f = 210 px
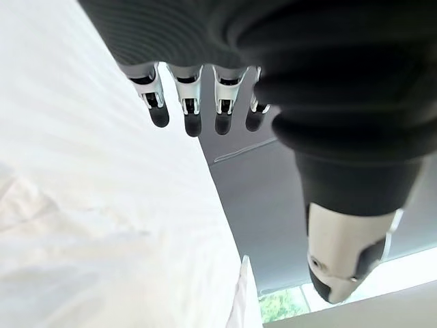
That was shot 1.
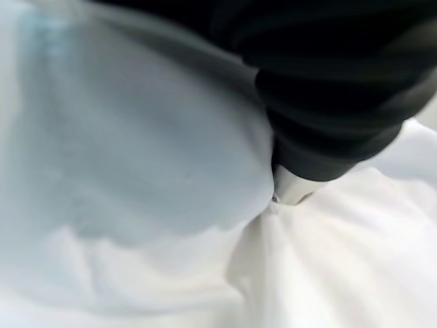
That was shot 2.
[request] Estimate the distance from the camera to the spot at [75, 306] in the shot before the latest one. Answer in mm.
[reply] 120 mm
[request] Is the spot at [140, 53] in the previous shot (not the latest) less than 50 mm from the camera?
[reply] No
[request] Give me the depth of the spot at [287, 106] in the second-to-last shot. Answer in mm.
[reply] 64 mm
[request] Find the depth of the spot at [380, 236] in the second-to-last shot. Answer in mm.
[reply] 83 mm
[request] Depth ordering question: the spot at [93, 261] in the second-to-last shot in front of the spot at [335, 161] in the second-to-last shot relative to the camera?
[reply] No
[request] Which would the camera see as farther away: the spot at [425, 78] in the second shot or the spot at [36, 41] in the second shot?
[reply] The spot at [36, 41] in the second shot
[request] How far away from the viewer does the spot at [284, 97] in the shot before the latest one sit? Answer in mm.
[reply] 62 mm
